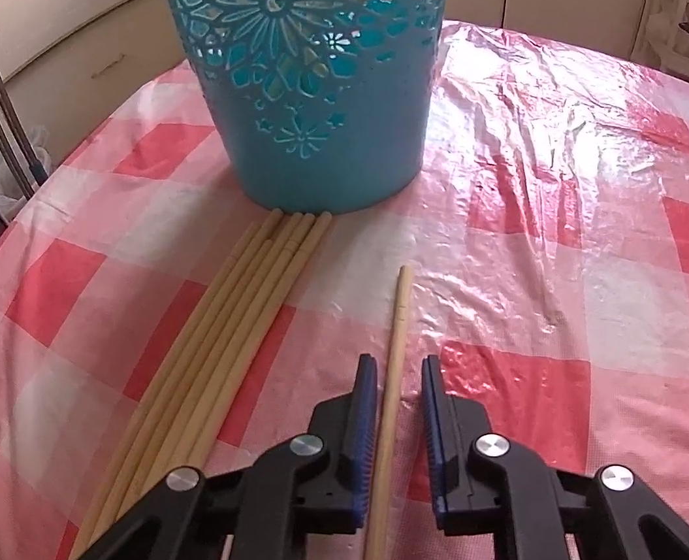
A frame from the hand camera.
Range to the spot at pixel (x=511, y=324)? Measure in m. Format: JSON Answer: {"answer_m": 0.136}
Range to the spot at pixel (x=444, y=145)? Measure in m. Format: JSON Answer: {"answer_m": 0.203}
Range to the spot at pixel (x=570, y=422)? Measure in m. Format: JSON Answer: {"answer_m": 0.109}
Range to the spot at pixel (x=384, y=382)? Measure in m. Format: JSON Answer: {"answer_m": 0.129}
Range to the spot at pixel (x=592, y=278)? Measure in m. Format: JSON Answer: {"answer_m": 0.142}
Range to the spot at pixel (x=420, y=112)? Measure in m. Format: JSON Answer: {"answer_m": 0.158}
